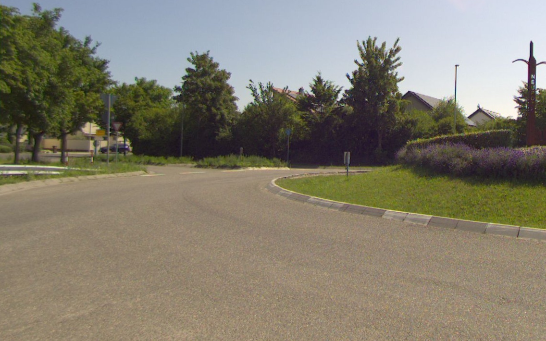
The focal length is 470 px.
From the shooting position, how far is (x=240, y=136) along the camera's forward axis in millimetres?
47946

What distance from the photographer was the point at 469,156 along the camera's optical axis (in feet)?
39.4

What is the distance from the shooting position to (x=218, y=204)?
34.5 ft

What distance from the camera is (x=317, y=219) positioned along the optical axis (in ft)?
27.3

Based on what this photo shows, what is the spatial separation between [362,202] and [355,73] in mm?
30067

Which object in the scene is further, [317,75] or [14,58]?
[317,75]

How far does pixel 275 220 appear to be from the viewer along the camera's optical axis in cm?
843

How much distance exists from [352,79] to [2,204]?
31848 millimetres

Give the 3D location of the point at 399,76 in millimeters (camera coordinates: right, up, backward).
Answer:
(11640, 8297, -42069)

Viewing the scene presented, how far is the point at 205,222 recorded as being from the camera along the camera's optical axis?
8.47m

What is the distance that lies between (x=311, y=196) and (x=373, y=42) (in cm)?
3298

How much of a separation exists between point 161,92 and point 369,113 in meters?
32.8

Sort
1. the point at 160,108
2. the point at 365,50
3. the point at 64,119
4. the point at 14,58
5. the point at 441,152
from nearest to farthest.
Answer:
1. the point at 441,152
2. the point at 14,58
3. the point at 64,119
4. the point at 365,50
5. the point at 160,108

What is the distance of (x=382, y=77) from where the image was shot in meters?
38.5

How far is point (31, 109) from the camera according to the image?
87.0ft

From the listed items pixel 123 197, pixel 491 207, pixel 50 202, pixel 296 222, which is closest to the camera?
pixel 296 222

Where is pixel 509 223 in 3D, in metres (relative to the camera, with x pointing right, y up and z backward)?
(3.74, -0.82, -7.10)

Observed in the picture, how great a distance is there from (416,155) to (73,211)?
31.1ft

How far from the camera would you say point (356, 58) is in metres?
41.4

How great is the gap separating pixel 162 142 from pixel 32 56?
31010 millimetres

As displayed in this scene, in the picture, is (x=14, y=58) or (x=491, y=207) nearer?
(x=491, y=207)

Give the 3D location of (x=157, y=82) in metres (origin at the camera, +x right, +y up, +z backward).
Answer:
(-15.09, 11.36, -65.77)

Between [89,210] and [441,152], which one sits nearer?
[89,210]
